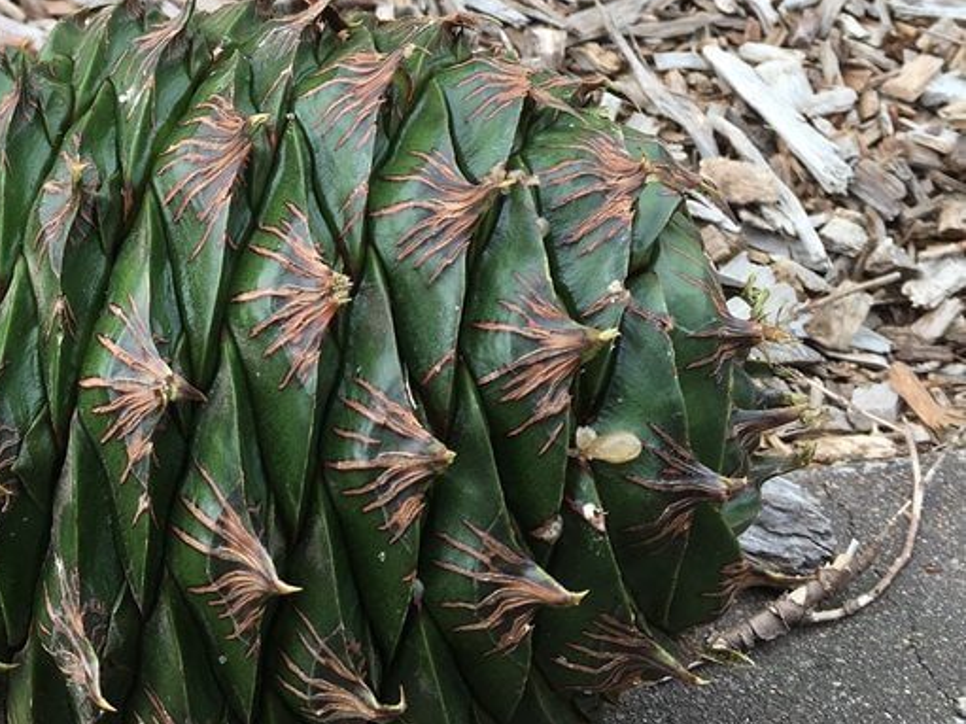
distance camera to the surface at column 774, row 21: 0.78 metres
the pale dried wood piece at column 785, row 197 observed depth: 0.72 metres
the wood chip at column 783, row 121 distance from lens: 0.75 metres
the twig at column 836, row 575 range from camera: 0.59 metres
measured depth of the surface at column 806, row 639: 0.58 metres
the surface at column 948, row 101 range from camera: 0.76 metres
